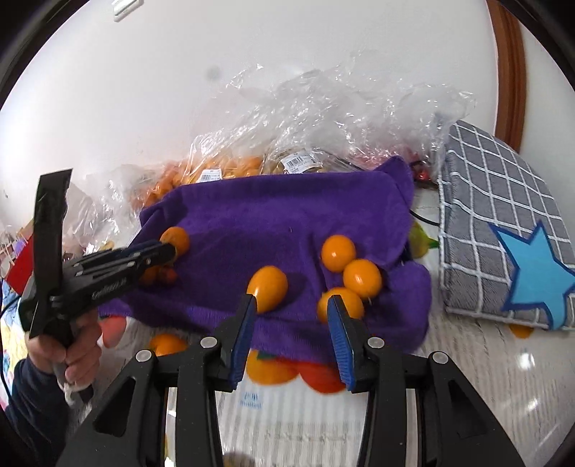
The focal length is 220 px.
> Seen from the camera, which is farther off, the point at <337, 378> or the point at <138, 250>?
the point at <138, 250>
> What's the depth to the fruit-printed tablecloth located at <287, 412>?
13cm
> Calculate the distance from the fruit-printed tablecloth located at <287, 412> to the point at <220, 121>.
44cm
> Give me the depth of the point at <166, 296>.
21cm
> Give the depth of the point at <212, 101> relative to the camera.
32cm
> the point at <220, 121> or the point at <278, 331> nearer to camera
the point at <278, 331>
